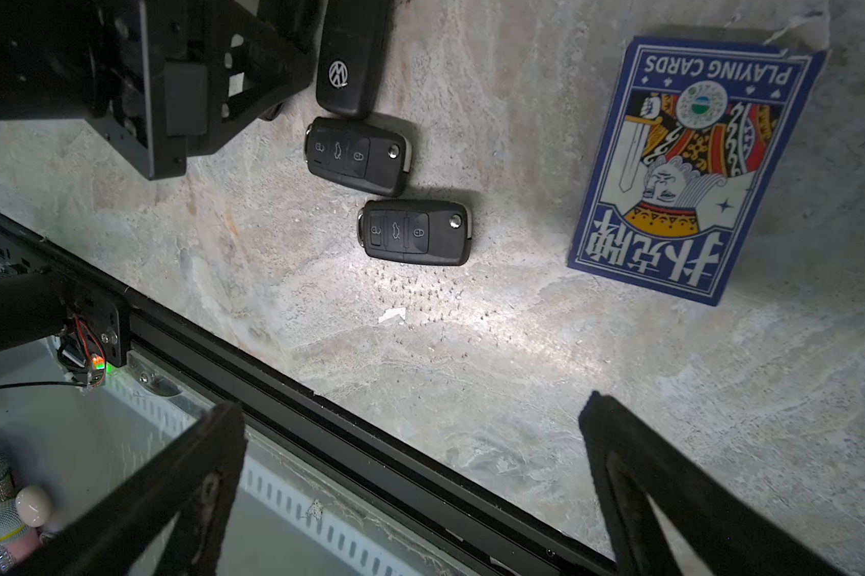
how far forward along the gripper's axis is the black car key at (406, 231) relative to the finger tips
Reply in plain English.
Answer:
To be level with the black car key at (406, 231), the gripper must still advance 119 mm.
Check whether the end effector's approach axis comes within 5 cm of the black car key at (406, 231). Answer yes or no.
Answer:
yes
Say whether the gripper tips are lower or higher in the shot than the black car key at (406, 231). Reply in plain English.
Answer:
The gripper tips are lower in the shot.
